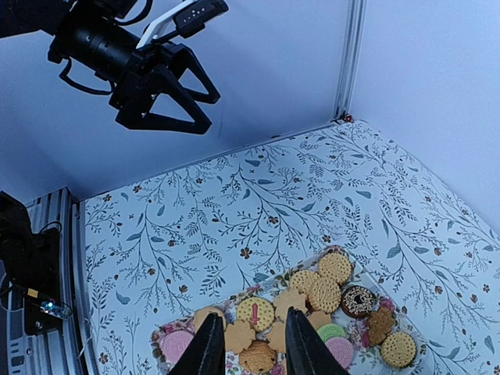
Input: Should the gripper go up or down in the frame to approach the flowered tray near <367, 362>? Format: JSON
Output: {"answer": "down"}
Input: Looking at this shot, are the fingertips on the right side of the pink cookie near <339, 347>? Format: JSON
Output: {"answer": false}
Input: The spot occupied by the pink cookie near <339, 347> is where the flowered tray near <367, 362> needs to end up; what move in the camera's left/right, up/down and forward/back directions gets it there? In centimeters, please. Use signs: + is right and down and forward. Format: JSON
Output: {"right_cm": -4.0, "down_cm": -2.9, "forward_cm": 0.4}
